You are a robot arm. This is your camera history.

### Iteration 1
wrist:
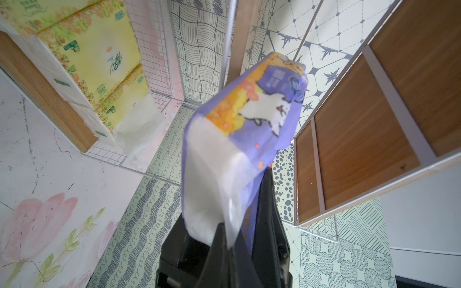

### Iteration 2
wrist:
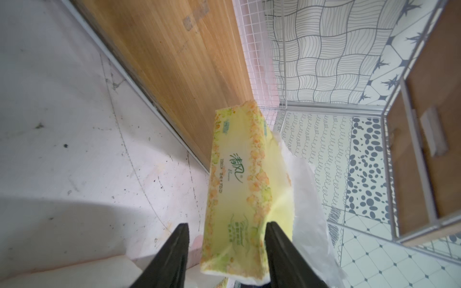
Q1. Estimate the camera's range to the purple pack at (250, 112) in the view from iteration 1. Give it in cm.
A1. approximately 8.4cm

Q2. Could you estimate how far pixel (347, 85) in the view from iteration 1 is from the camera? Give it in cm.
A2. approximately 25.4cm

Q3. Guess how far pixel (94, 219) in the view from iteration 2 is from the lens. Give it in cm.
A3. approximately 13.1cm

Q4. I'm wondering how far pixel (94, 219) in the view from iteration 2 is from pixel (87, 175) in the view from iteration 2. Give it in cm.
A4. approximately 3.7cm

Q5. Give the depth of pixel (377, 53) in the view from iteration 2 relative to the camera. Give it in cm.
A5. approximately 41.5cm

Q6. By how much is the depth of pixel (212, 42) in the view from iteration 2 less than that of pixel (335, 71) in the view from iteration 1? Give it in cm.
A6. 26.0cm

